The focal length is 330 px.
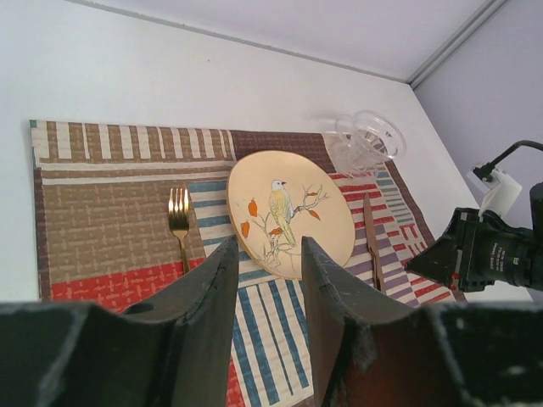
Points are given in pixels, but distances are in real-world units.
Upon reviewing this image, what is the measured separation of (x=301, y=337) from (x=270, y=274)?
84 millimetres

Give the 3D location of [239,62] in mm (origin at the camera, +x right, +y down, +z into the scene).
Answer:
(-63, -260, 603)

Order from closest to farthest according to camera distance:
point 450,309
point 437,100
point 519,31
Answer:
point 450,309 → point 519,31 → point 437,100

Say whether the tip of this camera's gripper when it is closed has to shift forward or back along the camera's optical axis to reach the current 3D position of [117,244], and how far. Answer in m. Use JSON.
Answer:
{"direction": "forward", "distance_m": 0.202}

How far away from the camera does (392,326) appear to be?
0.043 metres

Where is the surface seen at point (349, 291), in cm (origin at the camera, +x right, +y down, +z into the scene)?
(1.9, 2.3, 8.5)

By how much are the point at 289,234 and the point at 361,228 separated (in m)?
0.145

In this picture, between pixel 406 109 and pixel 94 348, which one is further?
pixel 406 109

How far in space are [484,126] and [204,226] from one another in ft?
2.412

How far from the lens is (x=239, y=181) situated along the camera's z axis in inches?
17.57

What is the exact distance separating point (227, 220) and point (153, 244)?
0.099 m

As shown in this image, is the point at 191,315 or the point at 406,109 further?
the point at 406,109

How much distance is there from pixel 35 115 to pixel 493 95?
897 mm

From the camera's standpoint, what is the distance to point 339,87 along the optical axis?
720mm

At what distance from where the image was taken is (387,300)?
0.255 ft

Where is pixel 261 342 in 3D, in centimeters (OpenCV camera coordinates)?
(-1.4, 15.7, 37.2)

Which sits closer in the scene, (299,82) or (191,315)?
(191,315)

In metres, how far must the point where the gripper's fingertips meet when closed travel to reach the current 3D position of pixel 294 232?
0.313

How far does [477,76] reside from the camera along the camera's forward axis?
0.797 meters

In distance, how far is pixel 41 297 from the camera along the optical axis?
0.299 meters

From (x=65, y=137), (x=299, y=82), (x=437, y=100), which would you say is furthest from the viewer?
(x=437, y=100)

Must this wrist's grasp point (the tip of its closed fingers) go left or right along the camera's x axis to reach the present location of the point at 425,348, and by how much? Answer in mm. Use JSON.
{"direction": "right", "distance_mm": 19}

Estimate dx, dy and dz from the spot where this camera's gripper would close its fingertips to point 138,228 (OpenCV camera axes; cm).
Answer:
(-15.0, 0.9, 22.1)

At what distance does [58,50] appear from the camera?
1.429ft

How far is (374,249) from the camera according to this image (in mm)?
524

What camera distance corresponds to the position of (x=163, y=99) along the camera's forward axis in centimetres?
47.6

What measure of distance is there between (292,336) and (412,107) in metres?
0.690
